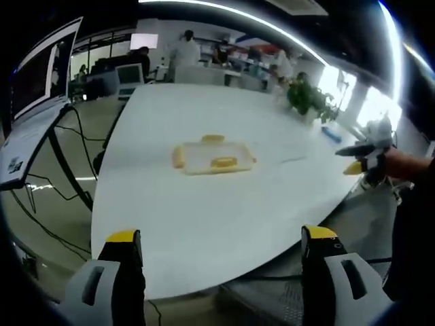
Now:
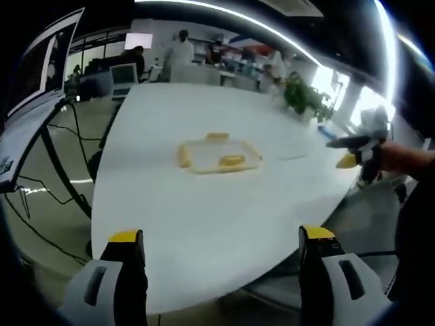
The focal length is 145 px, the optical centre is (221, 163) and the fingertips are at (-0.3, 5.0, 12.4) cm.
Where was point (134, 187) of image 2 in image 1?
[132, 186]
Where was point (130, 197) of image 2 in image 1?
[128, 195]
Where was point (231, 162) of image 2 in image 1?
[223, 164]
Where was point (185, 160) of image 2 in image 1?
[179, 161]
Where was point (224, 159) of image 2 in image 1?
[216, 161]
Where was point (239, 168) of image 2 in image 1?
[231, 169]
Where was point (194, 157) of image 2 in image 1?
[189, 158]
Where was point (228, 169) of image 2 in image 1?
[220, 170]
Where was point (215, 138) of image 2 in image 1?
[211, 140]
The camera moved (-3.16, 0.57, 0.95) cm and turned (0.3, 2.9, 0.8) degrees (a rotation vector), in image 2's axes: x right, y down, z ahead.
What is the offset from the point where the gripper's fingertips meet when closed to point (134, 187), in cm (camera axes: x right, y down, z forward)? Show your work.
In image 1: (132, 186)
Lens distortion: too large to triangulate
Depth ~ 22.4 cm
Right of the camera ~ -15.6 cm
Down from the camera ~ 4.4 cm
From the fingertips = (right, down, depth) - fingertips = (-15.6, 4.4, 22.4) - (-0.3, 5.0, 12.4) = (-15.3, -0.6, 10.0) cm
If I closed now, would that point be between the fingertips? no
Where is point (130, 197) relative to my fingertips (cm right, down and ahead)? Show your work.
In image 1: (128, 195)
Lens distortion: too large to triangulate
Depth ~ 20.7 cm
Right of the camera ~ -15.5 cm
Down from the camera ~ 5.8 cm
From the fingertips = (right, down, depth) - fingertips = (-15.5, 5.8, 20.7) - (-0.3, 5.0, 12.4) = (-15.2, 0.8, 8.3) cm
If I closed now, would that point be between the fingertips? no
